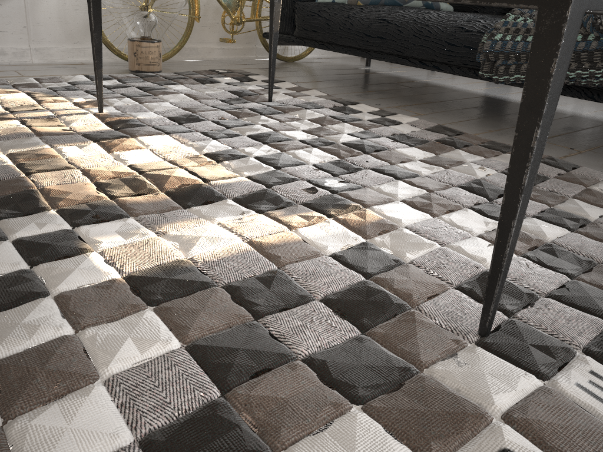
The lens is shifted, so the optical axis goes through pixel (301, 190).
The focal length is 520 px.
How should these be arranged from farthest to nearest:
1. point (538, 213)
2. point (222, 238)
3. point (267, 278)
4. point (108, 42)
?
point (108, 42) → point (538, 213) → point (222, 238) → point (267, 278)

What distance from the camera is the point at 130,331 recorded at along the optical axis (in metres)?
0.66

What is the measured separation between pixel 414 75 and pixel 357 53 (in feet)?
3.27

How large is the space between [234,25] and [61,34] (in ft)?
3.53

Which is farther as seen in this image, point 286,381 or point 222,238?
point 222,238

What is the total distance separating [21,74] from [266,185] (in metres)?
1.73

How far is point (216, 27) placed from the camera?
10.8 ft

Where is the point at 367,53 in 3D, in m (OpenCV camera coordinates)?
(0.31, -0.63, 2.42)

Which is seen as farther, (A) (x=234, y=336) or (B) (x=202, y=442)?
(A) (x=234, y=336)

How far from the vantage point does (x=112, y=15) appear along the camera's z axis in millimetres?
2483

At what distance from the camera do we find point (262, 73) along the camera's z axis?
294 cm

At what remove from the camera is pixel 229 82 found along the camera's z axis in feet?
8.10

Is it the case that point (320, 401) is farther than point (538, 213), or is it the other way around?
point (538, 213)

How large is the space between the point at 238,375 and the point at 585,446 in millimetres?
375

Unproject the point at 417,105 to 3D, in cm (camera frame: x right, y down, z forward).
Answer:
(53, -39, 241)

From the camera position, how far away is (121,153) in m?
1.34

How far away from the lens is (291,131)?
170 centimetres

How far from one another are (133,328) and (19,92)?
5.23 ft

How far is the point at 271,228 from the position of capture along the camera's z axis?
0.98 meters

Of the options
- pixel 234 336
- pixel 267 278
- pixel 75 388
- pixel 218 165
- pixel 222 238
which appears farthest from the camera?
pixel 218 165

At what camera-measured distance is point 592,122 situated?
2.34 metres

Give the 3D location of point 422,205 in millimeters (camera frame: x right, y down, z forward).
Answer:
(271, 34, 1168)

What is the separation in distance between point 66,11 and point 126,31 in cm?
45
